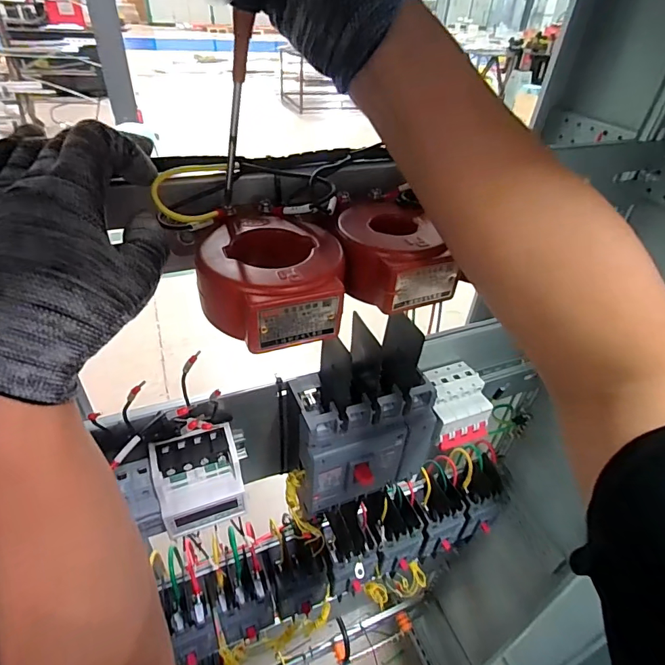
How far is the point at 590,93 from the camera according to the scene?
1.768 feet

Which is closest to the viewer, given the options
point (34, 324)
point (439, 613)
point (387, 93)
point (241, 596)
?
point (34, 324)

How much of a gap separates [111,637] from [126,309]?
19.5cm

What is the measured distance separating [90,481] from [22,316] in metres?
0.098

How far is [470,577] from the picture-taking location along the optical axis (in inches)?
40.28

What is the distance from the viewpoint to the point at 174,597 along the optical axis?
1.868 ft

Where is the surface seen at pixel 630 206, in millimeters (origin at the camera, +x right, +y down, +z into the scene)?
(348, -147, 503)

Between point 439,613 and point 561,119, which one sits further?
point 439,613

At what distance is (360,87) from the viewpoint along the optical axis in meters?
0.226

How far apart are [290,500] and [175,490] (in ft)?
0.426

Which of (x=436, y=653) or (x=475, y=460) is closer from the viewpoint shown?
(x=475, y=460)

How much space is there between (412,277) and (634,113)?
48.9 cm

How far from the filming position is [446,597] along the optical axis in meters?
1.143

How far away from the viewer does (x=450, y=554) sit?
1.045 meters

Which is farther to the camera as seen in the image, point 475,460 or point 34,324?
point 475,460

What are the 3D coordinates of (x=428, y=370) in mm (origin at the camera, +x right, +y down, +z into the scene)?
(117, 46, 527)

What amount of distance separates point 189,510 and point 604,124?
2.072 feet

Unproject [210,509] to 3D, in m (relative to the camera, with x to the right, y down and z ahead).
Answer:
(-0.114, 0.167, 0.406)

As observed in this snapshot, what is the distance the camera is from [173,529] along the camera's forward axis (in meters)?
0.395

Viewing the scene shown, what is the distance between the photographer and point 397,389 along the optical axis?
438 millimetres

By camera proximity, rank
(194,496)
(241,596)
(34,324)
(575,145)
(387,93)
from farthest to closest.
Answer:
(241,596)
(575,145)
(194,496)
(387,93)
(34,324)

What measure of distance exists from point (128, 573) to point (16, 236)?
0.645 feet

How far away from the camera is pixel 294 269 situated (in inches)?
9.67
